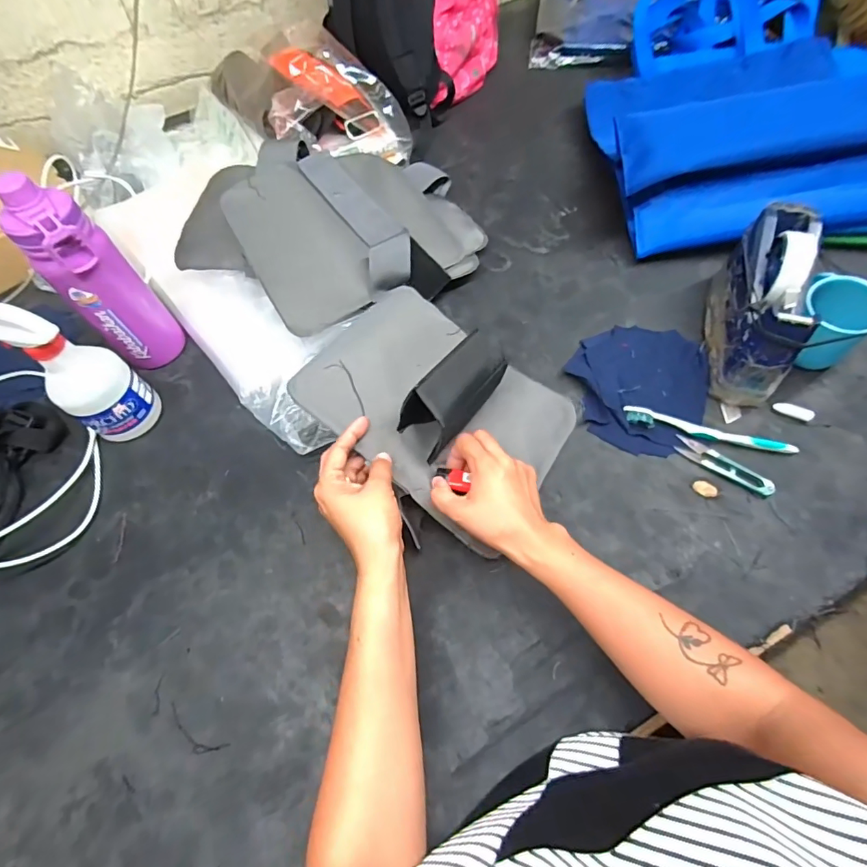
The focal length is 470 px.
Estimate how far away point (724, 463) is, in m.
0.49
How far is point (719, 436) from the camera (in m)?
0.51
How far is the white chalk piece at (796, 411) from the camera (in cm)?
51.8
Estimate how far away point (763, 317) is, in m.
0.49
